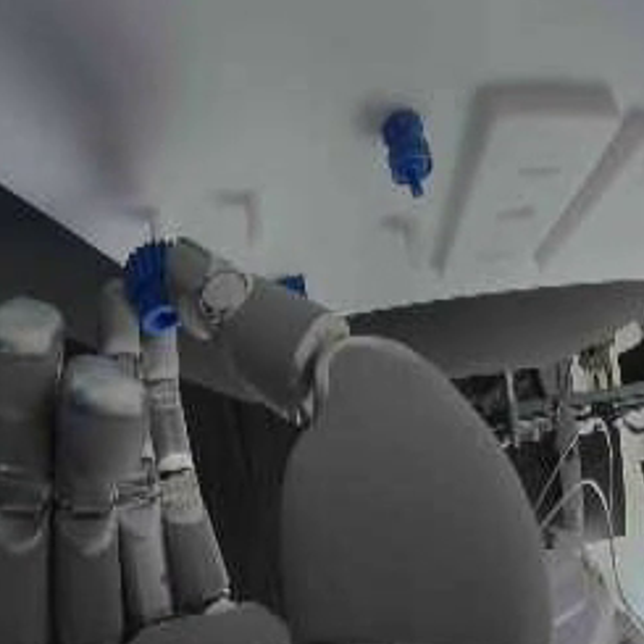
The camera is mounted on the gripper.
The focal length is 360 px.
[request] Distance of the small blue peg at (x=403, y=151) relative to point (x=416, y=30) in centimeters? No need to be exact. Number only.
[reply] 3
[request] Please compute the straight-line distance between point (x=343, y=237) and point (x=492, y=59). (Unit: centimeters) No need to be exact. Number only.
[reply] 10
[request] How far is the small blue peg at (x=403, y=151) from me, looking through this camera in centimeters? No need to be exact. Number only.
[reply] 11
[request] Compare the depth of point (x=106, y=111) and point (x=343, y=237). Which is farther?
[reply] point (x=343, y=237)
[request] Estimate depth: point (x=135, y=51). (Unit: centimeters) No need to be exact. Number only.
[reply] 7
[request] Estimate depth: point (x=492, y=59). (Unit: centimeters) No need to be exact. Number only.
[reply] 9
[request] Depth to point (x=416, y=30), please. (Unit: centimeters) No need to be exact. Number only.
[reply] 9
